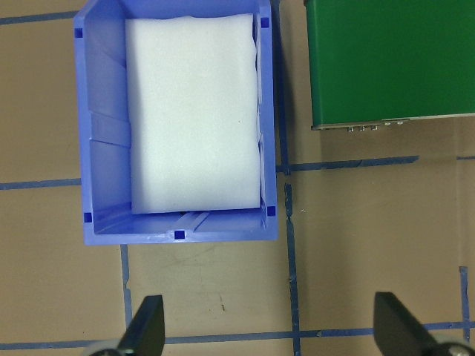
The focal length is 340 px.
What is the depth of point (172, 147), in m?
0.455
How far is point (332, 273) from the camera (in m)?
0.482
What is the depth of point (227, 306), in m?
0.492
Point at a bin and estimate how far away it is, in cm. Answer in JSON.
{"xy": [111, 224], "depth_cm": 39.2}
